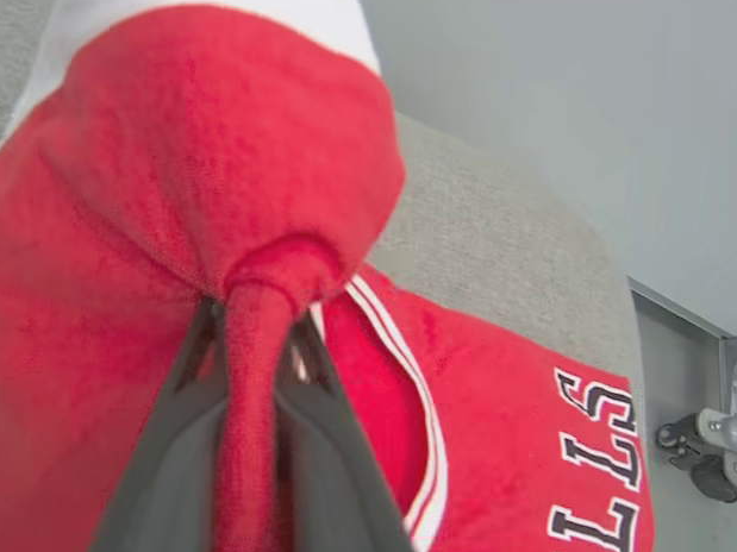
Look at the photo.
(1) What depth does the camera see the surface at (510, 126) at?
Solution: It's 648 mm away.
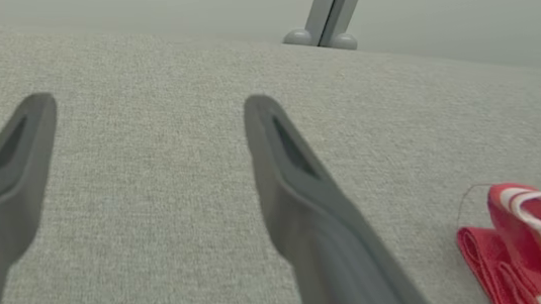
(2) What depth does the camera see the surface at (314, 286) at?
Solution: It's 77 mm away.
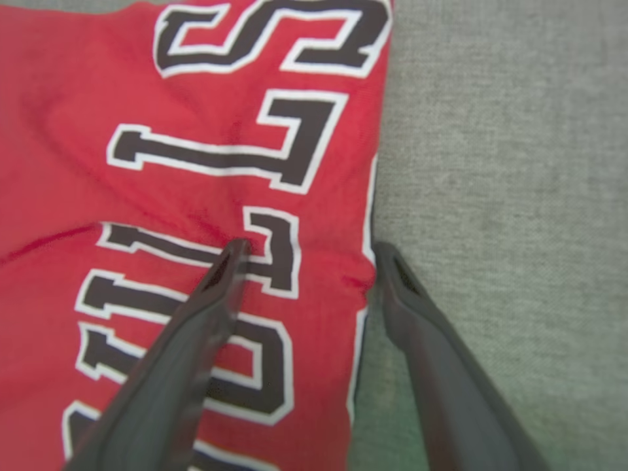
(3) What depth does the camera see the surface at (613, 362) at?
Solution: It's 81 mm away.
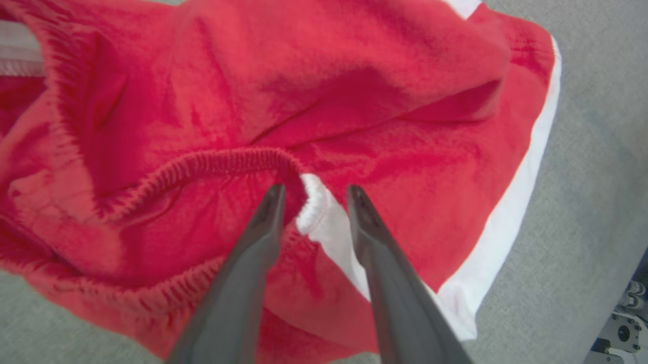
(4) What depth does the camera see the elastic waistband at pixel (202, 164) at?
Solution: It's 112 mm away.
